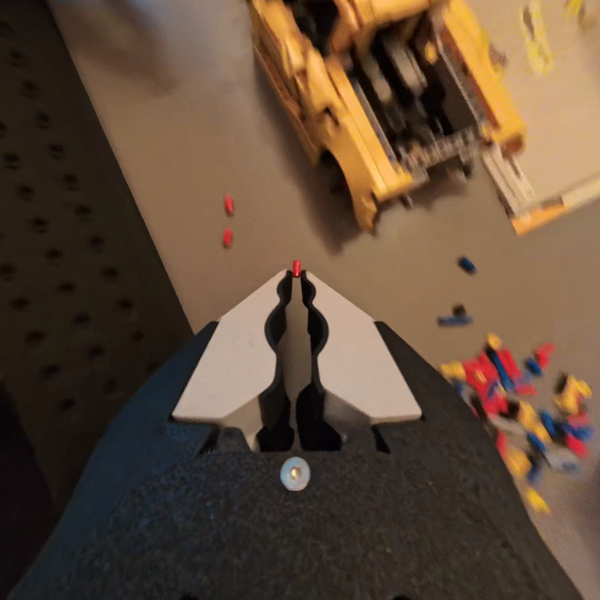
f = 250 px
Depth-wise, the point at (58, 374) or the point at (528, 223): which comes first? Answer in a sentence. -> Of the two, the point at (58, 374) and the point at (528, 223), the one nearest the camera is the point at (58, 374).
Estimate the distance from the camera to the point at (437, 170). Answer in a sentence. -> The camera sees the point at (437, 170) at a depth of 19.3 cm.
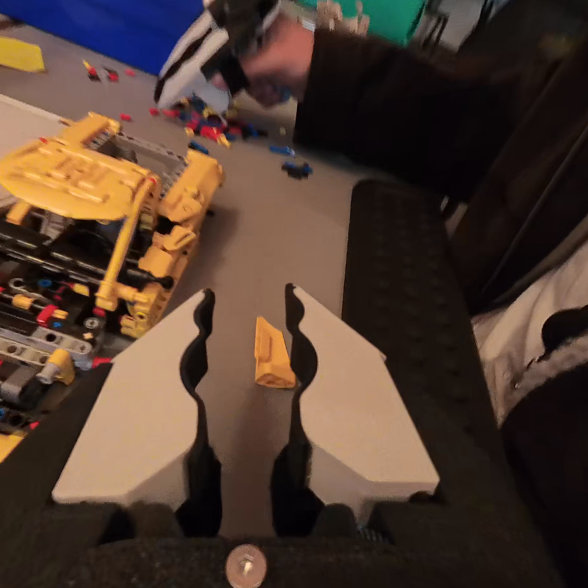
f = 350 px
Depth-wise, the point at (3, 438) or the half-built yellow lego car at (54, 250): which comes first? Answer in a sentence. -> Of the two, the point at (3, 438) and the half-built yellow lego car at (54, 250), the one nearest the camera is the point at (3, 438).
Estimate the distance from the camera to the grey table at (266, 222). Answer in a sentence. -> The camera sees the grey table at (266, 222) at a depth of 33.4 cm.
